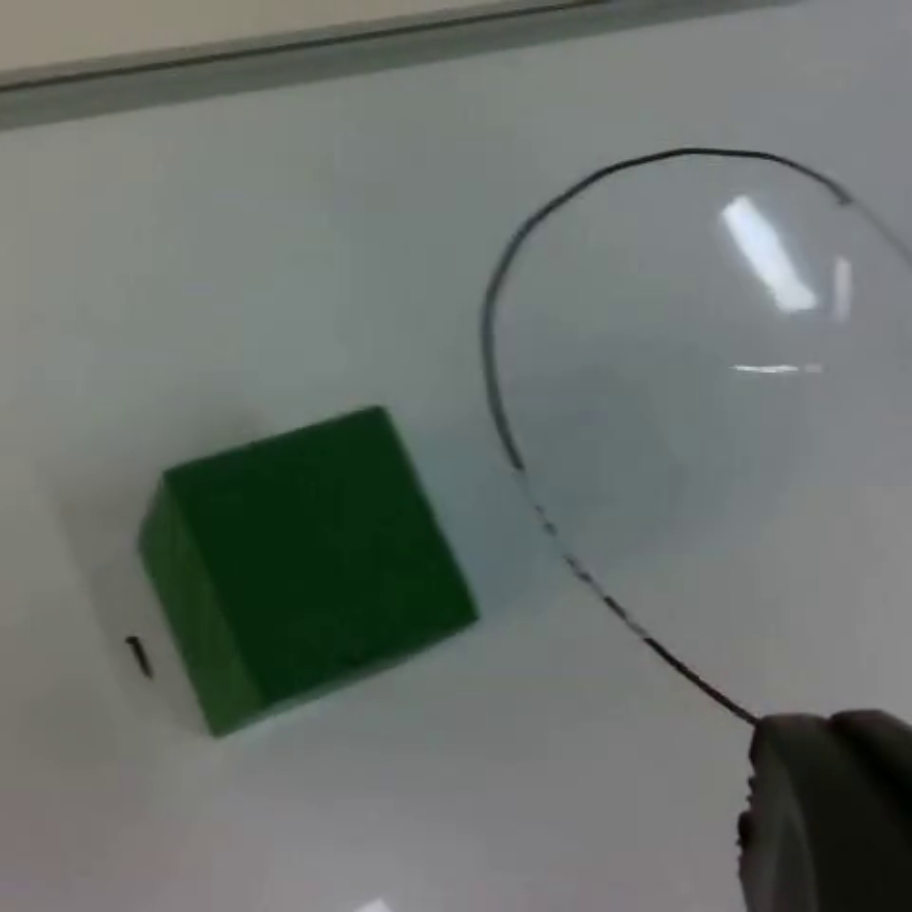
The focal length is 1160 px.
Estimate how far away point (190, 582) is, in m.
0.23
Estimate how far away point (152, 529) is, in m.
0.25
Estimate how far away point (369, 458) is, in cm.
24.0
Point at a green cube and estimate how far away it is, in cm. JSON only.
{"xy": [303, 570], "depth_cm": 22.6}
